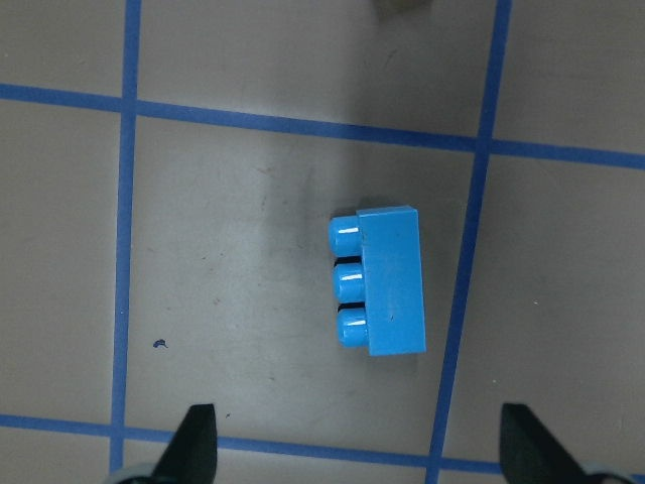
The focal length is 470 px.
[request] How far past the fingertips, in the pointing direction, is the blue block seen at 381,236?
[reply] Looking down the gripper's axis, the fingertips are behind the blue block seen at 381,236 by 0.141m.
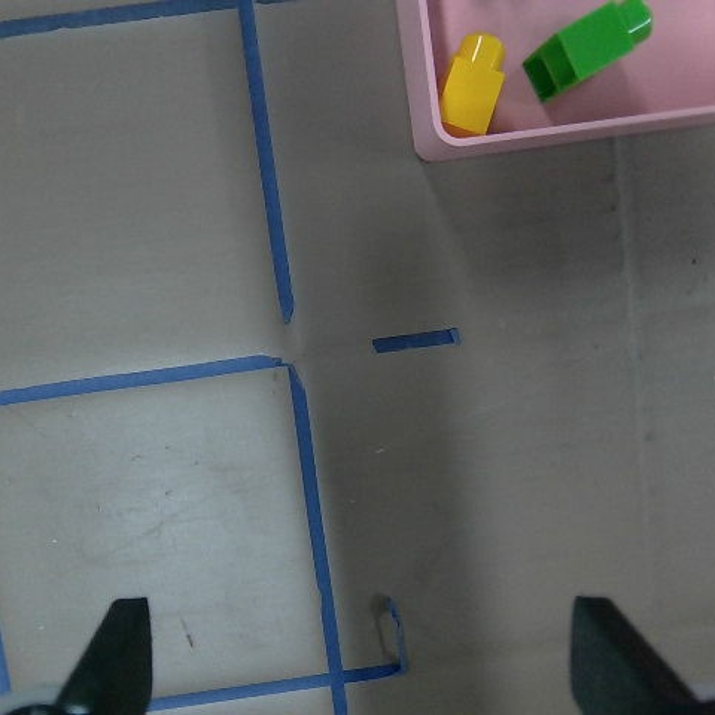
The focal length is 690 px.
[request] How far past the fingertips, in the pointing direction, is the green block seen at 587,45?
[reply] Looking down the gripper's axis, the fingertips are behind the green block seen at 587,45 by 0.267m.
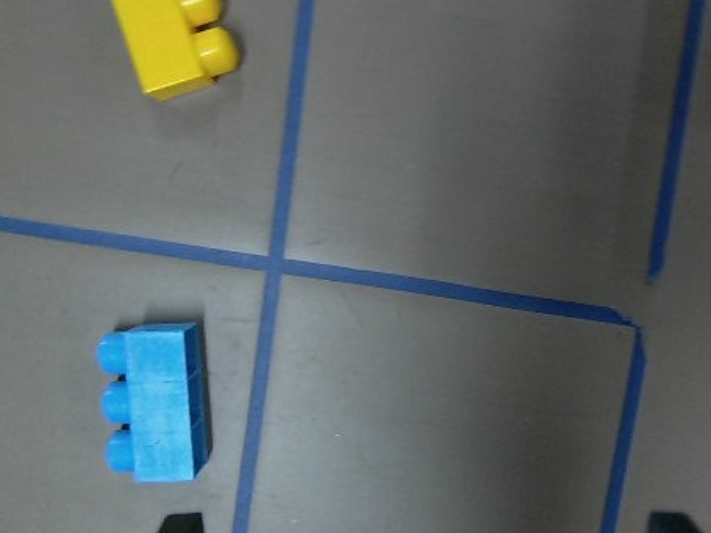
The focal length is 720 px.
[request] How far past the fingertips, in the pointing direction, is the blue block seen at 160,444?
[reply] Looking down the gripper's axis, the fingertips are behind the blue block seen at 160,444 by 0.276m.
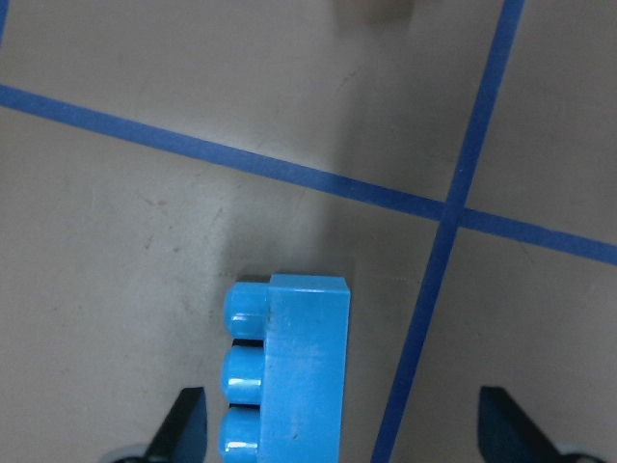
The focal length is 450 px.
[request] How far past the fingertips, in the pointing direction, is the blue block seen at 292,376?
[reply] Looking down the gripper's axis, the fingertips are behind the blue block seen at 292,376 by 0.041m.
